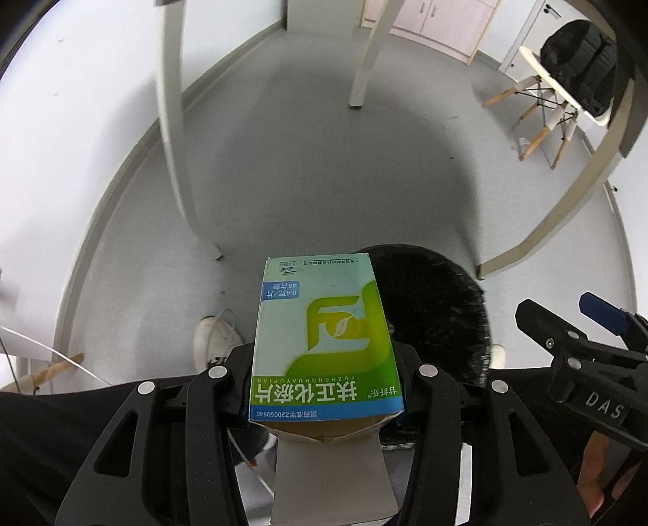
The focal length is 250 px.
**What's the depth to point [385, 233]? Roughly is fine.**
58 centimetres

**Which sits in front relative to the camera, point [222, 325] or point [506, 327]?**
point [222, 325]

**the depth at point [431, 371]? Roughly is fine.**
7 centimetres

**How far is point [457, 92] away from point [385, 233]? Roughly is fine.**
97 centimetres

**What's the distance to point [378, 226] from the camera position? Roughly is fine.**
58 centimetres

**Camera distance of point [457, 92]? Roughly is fine.**
86 centimetres

**How far is it from point [378, 226] over to point [367, 59]? Roughly is fine.**
49 centimetres

**camera to point [367, 59] distance pls
Roughly is fine.**
52 centimetres

